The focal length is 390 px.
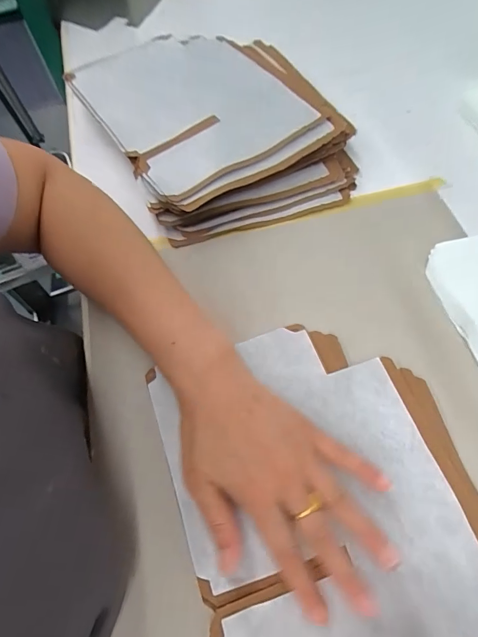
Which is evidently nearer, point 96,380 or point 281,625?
point 281,625

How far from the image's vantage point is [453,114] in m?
0.46

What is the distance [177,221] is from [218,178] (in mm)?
58

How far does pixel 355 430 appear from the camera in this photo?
29.3 cm

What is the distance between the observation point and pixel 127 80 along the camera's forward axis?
18.05 inches

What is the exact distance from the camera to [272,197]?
0.40 metres

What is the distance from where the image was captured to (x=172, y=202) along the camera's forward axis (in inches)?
14.36

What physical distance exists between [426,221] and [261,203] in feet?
0.54

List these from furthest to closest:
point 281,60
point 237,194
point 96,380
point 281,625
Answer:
1. point 281,60
2. point 237,194
3. point 96,380
4. point 281,625

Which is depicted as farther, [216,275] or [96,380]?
[216,275]

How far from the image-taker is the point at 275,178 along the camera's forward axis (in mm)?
398

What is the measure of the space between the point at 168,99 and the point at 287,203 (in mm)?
185

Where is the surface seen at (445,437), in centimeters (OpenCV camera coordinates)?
(15.2, 8.8, 28.7)

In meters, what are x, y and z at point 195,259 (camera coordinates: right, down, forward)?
(-0.045, -0.060, 0.398)

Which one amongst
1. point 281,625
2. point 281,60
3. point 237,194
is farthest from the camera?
point 281,60

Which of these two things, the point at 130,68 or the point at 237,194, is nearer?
the point at 237,194

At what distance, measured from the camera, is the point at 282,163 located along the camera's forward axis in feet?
1.29

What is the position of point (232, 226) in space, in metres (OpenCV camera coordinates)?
(-0.007, -0.094, 0.400)

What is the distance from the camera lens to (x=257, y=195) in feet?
1.31

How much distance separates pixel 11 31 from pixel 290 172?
0.96 metres

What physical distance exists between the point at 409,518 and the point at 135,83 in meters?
0.51

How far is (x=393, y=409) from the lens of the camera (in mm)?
303

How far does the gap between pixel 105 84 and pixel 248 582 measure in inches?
20.33
